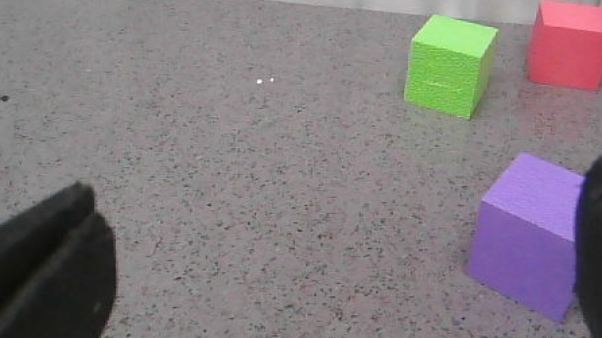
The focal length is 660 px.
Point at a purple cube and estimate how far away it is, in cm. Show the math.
Pixel: (524, 257)
Edges: (517, 301), (543, 161)
Span in the image = √((543 − 517)² + (301 − 161)²) = 142 px
Real span ≈ 8.4 cm
Depth = focal length × real span / span in the image = 660 × 8.4 / 142 = 39.0 cm
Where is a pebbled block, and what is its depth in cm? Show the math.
Pixel: (451, 53)
Edges: (438, 109), (459, 20)
Span in the image = √((459 − 438)² + (109 − 20)²) = 91 px
Real span ≈ 8.0 cm
Depth = focal length × real span / span in the image = 660 × 8.0 / 91 = 58.0 cm
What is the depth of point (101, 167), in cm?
47.0
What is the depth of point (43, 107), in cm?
53.1
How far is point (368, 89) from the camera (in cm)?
58.8
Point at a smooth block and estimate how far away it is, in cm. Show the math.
Pixel: (571, 35)
Edges: (565, 85), (577, 4)
Span in the image = √((577 − 565)² + (85 − 4)²) = 82 px
Real span ≈ 7.8 cm
Depth = focal length × real span / span in the image = 660 × 7.8 / 82 = 62.8 cm
